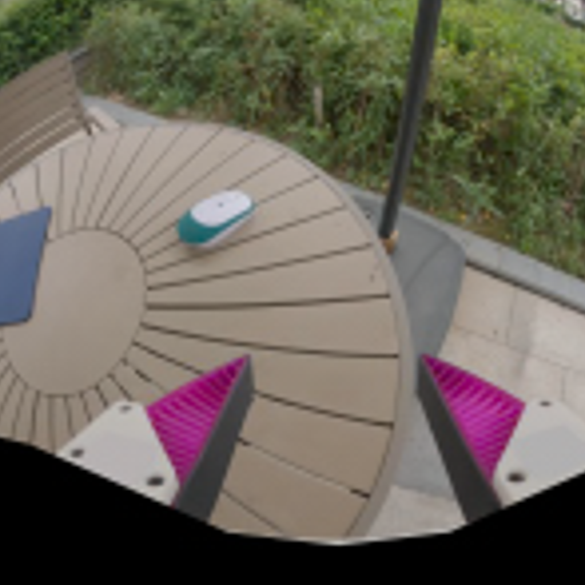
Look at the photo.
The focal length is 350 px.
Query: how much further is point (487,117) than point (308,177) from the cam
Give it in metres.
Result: 0.657 m.
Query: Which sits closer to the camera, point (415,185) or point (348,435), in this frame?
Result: Point (348,435).
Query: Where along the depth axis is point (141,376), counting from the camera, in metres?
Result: 0.315 m.
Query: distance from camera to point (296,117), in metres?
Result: 1.611 m.
